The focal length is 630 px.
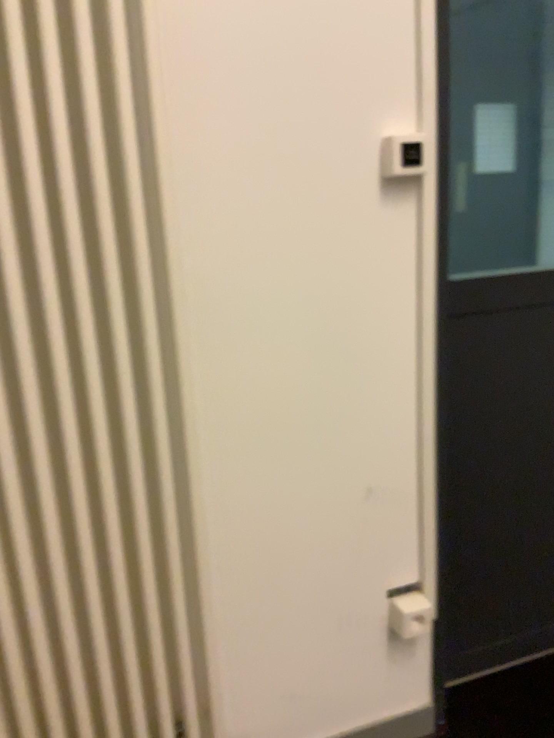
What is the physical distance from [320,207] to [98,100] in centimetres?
41

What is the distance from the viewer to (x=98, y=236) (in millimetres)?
983

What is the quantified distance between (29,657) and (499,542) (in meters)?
1.10

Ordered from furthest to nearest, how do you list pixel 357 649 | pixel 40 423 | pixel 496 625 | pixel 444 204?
1. pixel 496 625
2. pixel 357 649
3. pixel 444 204
4. pixel 40 423

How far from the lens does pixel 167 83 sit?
1001 mm

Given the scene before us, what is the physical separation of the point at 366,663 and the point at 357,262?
877 millimetres

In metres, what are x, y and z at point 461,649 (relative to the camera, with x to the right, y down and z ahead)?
(0.48, 0.74, 1.61)

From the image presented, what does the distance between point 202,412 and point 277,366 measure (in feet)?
0.53

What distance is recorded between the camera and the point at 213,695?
125 cm

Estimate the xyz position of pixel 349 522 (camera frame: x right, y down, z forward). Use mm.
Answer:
(151, 332, 1292)

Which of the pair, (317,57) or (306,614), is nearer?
(317,57)

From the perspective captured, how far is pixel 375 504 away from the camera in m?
1.30

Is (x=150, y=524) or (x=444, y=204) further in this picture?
(x=444, y=204)

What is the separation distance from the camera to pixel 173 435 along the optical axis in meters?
1.07

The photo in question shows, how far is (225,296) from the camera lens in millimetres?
1108

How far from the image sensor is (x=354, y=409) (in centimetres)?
124

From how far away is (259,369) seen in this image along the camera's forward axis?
1.16 m

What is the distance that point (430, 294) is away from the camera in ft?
4.15

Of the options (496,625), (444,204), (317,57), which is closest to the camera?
(317,57)

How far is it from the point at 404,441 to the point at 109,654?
682mm

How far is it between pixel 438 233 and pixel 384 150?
227 mm

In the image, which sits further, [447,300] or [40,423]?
[447,300]

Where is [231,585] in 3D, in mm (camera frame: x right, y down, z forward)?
(-88, 441, 1231)
